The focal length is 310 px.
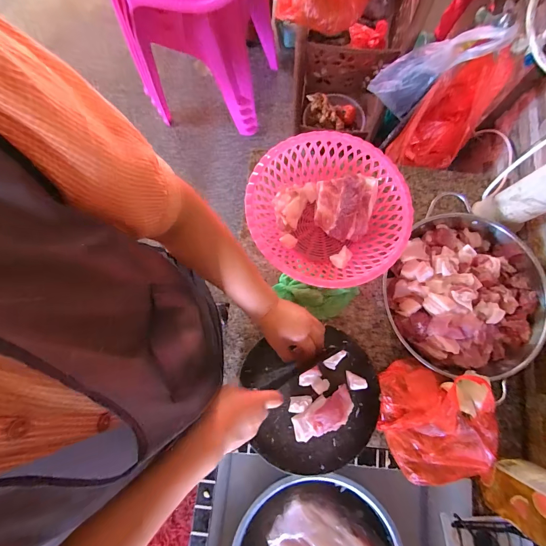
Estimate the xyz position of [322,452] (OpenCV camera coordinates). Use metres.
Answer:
(0.088, 0.314, 0.545)

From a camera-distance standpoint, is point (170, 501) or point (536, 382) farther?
point (536, 382)

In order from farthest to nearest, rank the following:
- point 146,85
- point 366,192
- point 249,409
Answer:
1. point 146,85
2. point 366,192
3. point 249,409

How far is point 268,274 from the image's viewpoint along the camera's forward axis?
2.142ft

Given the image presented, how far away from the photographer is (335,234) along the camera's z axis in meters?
0.642

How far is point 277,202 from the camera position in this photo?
25.54 inches

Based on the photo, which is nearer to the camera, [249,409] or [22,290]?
[22,290]

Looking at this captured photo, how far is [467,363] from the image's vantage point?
565mm

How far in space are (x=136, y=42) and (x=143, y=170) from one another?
3.871ft

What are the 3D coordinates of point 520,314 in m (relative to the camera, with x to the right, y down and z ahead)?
(0.469, 0.078, 0.589)

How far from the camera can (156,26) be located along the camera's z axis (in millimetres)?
1096

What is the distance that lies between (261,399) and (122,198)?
1.064ft

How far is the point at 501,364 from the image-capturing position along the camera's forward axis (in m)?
0.584

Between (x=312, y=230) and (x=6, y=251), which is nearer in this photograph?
(x=6, y=251)

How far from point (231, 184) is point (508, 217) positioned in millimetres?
1140

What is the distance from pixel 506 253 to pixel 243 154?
118.9cm

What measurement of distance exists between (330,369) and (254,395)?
0.175 metres

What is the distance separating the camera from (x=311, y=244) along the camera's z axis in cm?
65.4

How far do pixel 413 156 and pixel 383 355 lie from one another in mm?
526

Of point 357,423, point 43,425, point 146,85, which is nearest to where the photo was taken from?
point 43,425

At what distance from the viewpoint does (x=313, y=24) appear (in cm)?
62.8

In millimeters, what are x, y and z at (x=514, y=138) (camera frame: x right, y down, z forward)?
(553, -307, 712)

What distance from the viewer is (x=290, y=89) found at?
5.183ft
